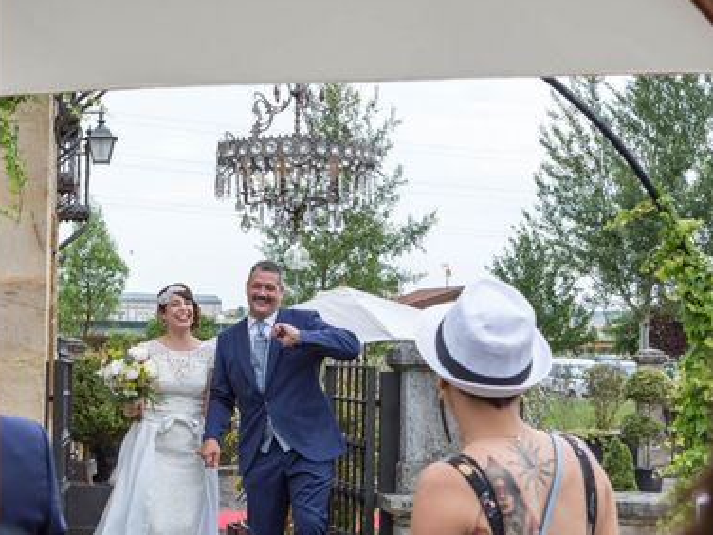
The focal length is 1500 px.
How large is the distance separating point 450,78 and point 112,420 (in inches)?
460

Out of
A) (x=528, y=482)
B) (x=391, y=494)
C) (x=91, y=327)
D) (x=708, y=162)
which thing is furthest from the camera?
(x=708, y=162)

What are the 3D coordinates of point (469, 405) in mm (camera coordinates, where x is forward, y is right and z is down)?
(3323, 252, 306)

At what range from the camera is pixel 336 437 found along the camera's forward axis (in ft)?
29.8

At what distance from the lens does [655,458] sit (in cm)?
1943

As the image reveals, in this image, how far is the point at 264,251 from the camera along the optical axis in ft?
121

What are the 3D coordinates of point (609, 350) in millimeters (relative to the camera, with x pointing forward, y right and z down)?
(55296, 9396, 3060)

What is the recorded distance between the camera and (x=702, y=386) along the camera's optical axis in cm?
808

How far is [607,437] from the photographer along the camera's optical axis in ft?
49.4

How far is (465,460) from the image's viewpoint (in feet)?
10.4

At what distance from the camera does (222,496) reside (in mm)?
17875

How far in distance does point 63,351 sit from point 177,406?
5727mm

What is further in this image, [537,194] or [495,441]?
[537,194]

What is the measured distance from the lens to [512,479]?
10.4 ft

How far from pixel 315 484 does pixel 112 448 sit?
20.7 ft

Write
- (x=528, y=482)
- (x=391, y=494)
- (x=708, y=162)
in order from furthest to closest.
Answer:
(x=708, y=162) > (x=391, y=494) > (x=528, y=482)

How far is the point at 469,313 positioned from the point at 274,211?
44.5 ft

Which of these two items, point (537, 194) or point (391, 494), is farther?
point (537, 194)

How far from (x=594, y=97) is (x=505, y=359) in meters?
54.7

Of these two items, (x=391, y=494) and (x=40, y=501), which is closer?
(x=40, y=501)

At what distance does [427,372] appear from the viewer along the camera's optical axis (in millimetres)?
9389

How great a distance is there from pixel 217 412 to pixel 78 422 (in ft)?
18.2

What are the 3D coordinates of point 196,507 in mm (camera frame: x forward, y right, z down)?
(9817, -1055, 1580)
